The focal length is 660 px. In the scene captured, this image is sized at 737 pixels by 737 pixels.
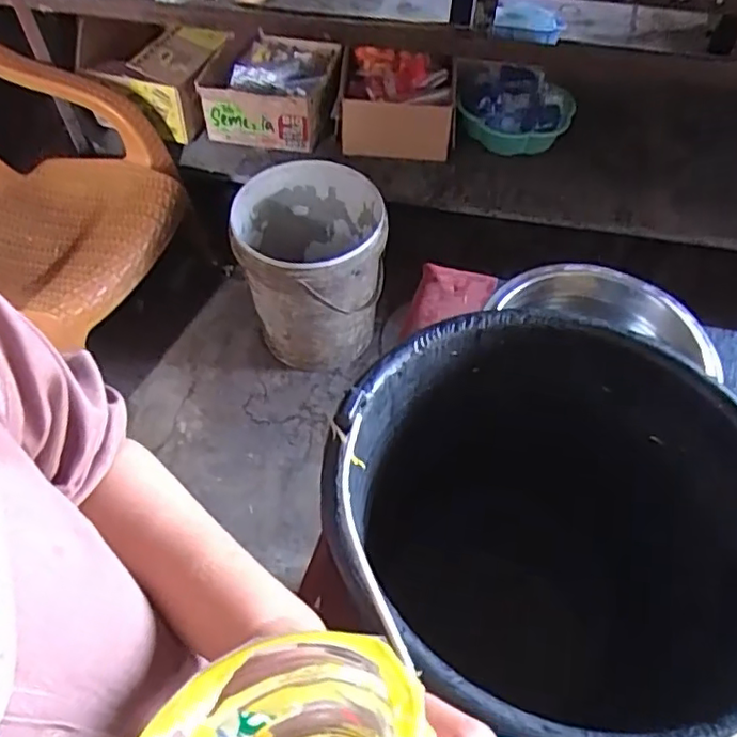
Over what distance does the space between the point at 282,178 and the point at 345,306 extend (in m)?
0.32

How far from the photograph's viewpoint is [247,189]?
1.45m

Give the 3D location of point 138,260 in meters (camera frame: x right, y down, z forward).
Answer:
(-0.452, -0.213, 1.299)

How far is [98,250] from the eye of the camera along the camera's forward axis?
1266mm

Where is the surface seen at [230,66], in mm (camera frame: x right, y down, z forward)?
(-297, -649, 1422)

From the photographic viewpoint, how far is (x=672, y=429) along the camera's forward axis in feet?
1.49

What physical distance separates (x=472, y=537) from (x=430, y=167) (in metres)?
1.05

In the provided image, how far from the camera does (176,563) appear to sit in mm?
297

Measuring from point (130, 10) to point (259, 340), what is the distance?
705 mm

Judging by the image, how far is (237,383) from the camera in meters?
1.45

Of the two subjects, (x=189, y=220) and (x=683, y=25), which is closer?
(x=189, y=220)

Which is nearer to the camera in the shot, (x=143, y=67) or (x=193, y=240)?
(x=143, y=67)

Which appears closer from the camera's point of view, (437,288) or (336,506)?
(336,506)

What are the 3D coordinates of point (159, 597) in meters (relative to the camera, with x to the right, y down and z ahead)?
(-0.093, 0.102, 0.294)

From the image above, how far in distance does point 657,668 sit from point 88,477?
439 millimetres

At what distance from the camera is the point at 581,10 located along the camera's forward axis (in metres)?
2.22

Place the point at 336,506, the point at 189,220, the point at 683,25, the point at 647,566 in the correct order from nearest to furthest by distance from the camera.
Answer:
the point at 336,506 → the point at 647,566 → the point at 189,220 → the point at 683,25

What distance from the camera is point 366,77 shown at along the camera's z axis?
152.2 centimetres

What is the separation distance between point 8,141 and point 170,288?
0.47 m

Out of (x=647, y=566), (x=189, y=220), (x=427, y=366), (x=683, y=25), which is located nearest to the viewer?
(x=427, y=366)

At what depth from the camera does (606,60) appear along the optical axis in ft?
4.32

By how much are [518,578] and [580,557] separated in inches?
2.18

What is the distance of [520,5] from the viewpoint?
5.825ft
